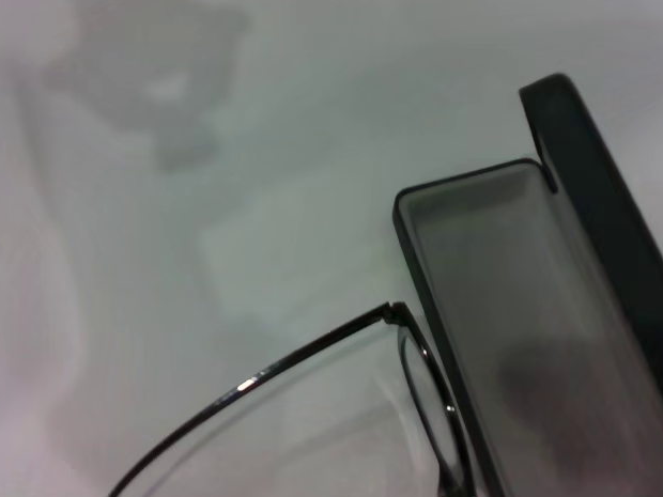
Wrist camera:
The range from the camera to the spot at (141, 435) is 23 cm.
Of the spot at (216, 275) and the spot at (310, 20), the one nearer the lens is the spot at (216, 275).
Seen from the camera, of the spot at (226, 20) and the spot at (435, 365) the further one is the spot at (226, 20).
From the lens, the spot at (443, 327) is about 24 cm away.
The estimated distance from the spot at (227, 131) to the spot at (226, 20) is 6 cm.
In camera coordinates, the spot at (227, 131) has a depth of 27 cm.
Taking depth into account, the spot at (141, 435) and the spot at (216, 275) are 6 cm apart.
